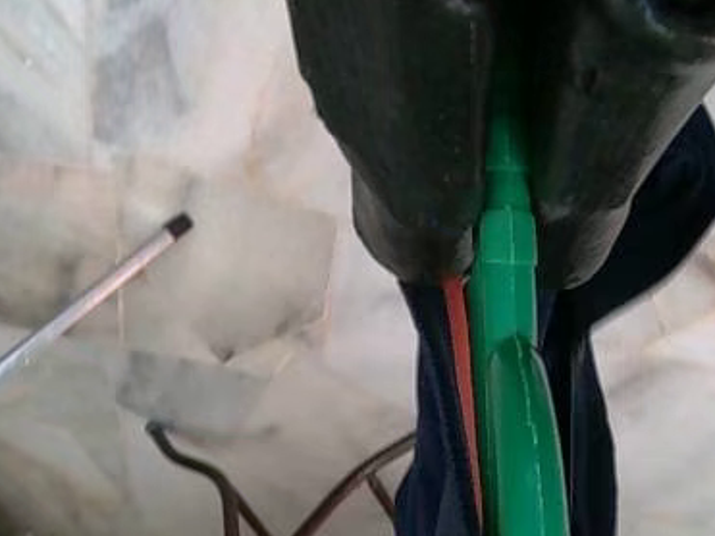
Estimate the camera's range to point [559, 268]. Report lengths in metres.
Approximately 0.082 metres
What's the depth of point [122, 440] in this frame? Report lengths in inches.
Approximately 53.0 inches
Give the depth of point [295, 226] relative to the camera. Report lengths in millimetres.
Approximately 1010 millimetres
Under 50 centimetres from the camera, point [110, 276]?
Nope
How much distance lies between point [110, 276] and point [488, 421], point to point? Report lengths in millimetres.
Approximately 990 millimetres
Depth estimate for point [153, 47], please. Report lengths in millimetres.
Approximately 931 millimetres
